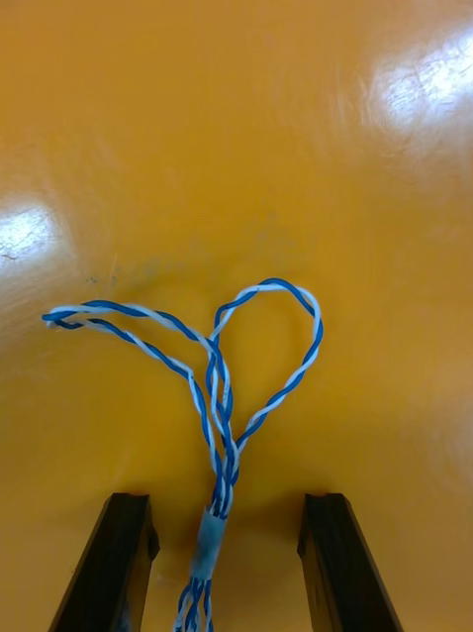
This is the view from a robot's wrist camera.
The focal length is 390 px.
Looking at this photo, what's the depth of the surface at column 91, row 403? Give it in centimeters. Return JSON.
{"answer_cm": 9.4}

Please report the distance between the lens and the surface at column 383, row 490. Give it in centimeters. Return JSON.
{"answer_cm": 10.0}

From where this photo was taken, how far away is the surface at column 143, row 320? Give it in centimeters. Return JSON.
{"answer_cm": 8.9}

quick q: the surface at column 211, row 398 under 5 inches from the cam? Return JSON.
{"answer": true}

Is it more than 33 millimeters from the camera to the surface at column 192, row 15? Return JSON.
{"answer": true}

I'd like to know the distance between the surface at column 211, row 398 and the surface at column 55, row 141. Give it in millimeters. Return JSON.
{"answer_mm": 66}

